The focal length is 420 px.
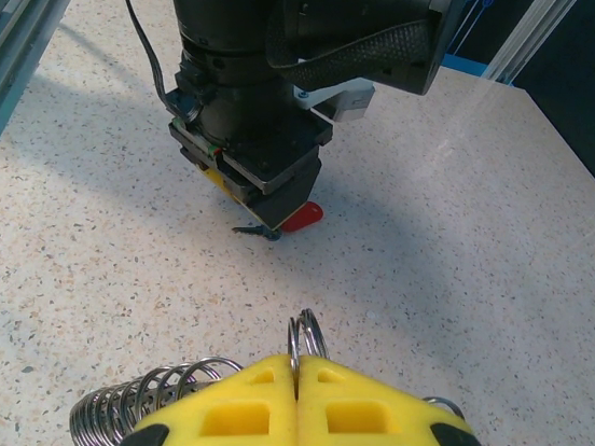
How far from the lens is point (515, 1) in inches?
27.37

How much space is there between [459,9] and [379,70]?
0.036 m

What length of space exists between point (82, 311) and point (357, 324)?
0.184 metres

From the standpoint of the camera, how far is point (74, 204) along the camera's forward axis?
295 mm

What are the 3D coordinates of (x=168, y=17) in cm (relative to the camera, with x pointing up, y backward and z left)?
(24.7, -50.1, 15.5)

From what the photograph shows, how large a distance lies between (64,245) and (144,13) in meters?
0.342

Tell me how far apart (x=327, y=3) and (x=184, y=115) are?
0.386 ft

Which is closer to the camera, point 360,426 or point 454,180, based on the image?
point 360,426

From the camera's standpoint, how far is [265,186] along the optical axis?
0.739 ft

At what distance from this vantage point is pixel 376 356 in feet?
0.977

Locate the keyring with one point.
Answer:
(306, 332)

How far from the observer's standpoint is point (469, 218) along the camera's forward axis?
44.0 centimetres

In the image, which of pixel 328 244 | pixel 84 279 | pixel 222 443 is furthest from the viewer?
pixel 328 244

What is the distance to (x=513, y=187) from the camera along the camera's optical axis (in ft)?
1.669

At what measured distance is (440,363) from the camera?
31.1 centimetres

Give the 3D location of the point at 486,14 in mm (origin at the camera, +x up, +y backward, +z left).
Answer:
(351, -707, -318)

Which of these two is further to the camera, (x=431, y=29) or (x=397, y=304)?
(x=397, y=304)

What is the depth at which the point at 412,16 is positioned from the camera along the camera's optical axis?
137mm
